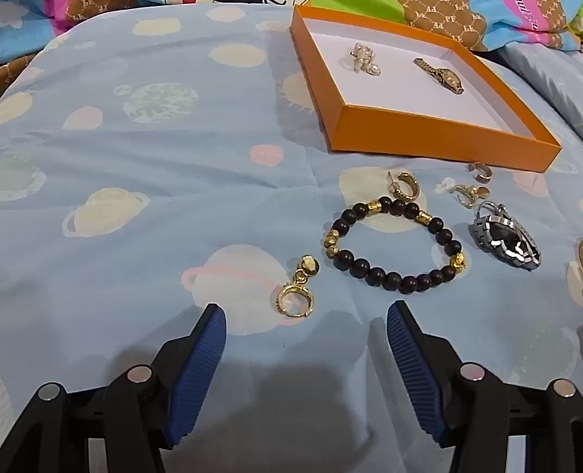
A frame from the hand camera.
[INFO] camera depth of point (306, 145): 0.194 metres.
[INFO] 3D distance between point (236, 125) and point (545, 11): 0.778 metres.
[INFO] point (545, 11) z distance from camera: 0.449 metres.
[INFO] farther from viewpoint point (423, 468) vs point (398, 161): Point (398, 161).
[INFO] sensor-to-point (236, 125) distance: 0.195 metres.
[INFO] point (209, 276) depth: 0.137 metres.
